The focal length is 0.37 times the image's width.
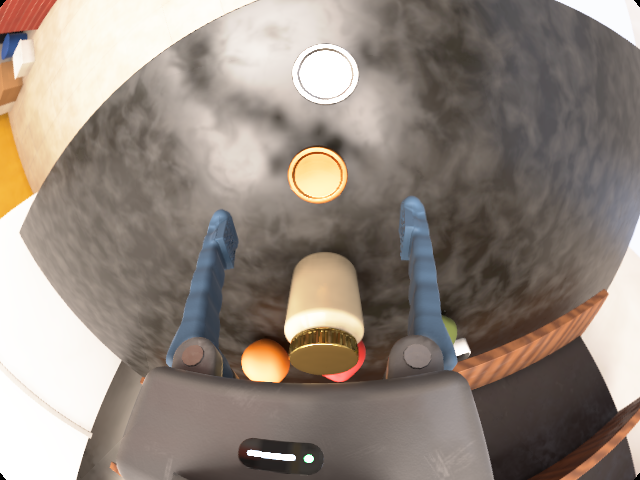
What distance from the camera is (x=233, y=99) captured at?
0.659 ft

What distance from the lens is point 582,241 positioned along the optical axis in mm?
278

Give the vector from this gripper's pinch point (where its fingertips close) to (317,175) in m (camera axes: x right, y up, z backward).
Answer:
(0.001, 0.049, -0.056)

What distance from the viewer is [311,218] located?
27.5 cm

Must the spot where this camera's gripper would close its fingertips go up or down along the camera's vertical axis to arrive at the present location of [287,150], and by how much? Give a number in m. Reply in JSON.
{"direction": "up", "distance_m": 0.077}

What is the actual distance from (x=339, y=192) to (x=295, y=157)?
57 millimetres

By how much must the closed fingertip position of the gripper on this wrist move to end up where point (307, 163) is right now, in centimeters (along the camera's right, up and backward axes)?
(-0.9, 6.0, -4.9)

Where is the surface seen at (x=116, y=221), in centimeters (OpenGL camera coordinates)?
(-32.2, 2.9, -28.0)

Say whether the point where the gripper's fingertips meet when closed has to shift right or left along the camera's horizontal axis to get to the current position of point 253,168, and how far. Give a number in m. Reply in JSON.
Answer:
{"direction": "left", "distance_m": 0.068}

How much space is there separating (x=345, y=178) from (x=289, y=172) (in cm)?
5.6

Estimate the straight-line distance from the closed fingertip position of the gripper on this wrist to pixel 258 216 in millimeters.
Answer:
121

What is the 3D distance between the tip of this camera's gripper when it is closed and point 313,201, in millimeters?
74

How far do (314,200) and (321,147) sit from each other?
2.21 inches

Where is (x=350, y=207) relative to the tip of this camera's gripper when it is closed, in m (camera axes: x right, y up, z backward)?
(0.038, 0.021, -0.090)

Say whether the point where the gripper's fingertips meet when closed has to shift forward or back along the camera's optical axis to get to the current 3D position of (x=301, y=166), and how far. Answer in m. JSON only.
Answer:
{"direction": "forward", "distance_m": 0.051}

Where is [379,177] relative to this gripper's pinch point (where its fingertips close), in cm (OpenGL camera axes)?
(6.7, 5.2, -6.9)

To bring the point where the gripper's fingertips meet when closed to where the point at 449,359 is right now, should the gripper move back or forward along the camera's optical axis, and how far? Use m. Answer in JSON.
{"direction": "back", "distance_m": 0.112}

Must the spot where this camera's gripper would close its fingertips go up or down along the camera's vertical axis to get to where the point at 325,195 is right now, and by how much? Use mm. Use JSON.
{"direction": "up", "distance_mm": 31}

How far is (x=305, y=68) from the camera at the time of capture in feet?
0.57

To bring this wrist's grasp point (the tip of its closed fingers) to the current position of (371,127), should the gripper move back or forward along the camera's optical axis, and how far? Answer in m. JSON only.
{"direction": "forward", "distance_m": 0.040}
